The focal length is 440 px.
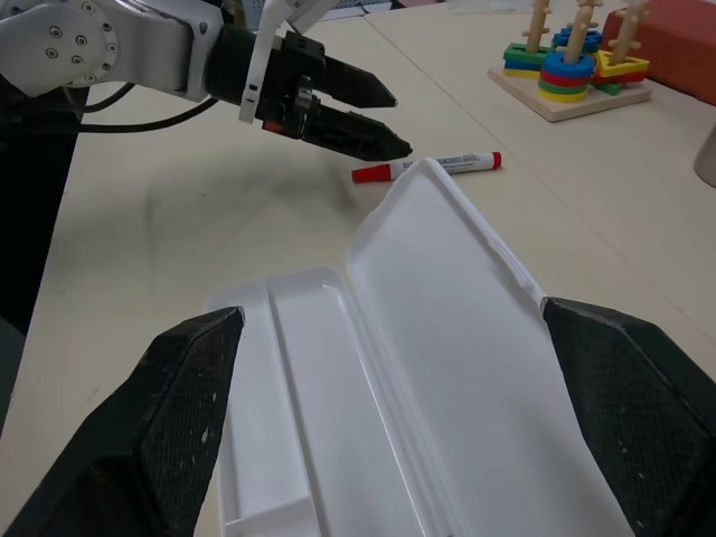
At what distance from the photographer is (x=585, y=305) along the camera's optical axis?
0.092 meters

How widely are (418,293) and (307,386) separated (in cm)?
7.7

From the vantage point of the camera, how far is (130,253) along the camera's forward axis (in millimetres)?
315

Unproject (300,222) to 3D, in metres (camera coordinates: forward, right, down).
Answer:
(0.330, -0.040, -0.036)

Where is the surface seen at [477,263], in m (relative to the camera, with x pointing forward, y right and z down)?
(0.194, 0.054, -0.003)

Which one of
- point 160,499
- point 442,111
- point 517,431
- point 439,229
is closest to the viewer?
point 160,499

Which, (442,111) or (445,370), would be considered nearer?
(445,370)

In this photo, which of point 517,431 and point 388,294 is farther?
point 388,294

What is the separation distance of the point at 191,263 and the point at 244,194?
82 mm

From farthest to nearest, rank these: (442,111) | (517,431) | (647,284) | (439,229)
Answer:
(442,111)
(647,284)
(439,229)
(517,431)

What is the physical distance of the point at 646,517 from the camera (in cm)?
6.7

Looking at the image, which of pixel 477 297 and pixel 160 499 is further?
pixel 477 297

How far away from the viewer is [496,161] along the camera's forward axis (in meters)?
0.368

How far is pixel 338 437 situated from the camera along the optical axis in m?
0.213

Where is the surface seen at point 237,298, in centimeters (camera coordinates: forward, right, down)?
(27.9, -7.4, 1.7)

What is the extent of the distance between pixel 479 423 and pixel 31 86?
29.6 cm

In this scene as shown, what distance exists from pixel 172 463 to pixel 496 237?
6.10 inches

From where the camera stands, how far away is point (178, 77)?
0.902 feet

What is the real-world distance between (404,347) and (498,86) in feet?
1.244

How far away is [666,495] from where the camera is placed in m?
0.063

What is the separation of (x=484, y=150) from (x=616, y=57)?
0.577ft

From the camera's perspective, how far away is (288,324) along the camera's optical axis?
262mm

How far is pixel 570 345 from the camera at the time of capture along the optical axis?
9.0cm
